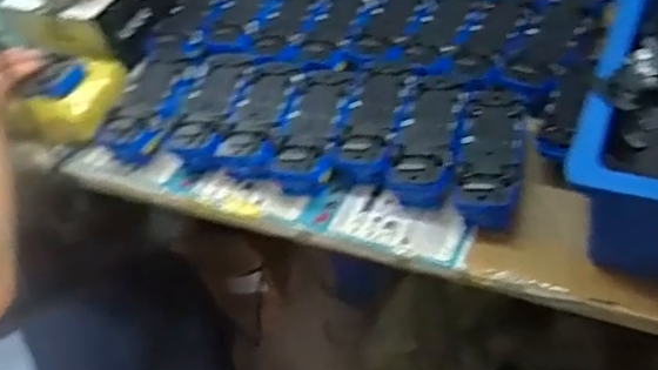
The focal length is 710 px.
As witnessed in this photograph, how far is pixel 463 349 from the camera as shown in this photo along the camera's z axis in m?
0.776

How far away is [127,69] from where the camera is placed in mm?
770

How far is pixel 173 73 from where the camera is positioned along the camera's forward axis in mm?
748

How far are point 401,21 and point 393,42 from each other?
0.035 meters

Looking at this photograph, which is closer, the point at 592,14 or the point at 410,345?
the point at 592,14

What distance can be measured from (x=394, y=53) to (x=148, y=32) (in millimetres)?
278

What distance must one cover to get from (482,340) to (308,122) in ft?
1.021

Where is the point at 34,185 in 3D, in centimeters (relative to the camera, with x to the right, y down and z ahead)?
(-36.4, 0.0, 95.4)

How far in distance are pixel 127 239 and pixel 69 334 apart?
14.0cm

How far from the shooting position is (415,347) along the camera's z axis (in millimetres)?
804

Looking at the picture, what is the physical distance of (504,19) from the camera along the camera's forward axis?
0.691 m

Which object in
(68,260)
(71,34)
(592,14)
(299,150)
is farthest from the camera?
(68,260)

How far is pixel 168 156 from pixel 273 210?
131mm

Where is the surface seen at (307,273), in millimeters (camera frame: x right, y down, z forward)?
(-37, 161, 1328)

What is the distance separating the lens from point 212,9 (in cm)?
81.4

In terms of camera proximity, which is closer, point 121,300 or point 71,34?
point 71,34

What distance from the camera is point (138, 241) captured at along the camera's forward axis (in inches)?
37.99

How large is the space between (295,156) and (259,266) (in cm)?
74.0

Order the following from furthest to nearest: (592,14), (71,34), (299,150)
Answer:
(71,34) → (592,14) → (299,150)

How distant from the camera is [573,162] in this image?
18.59 inches

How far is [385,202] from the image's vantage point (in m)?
0.617

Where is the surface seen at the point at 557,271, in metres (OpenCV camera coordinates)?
(0.217, 0.083, 0.658)
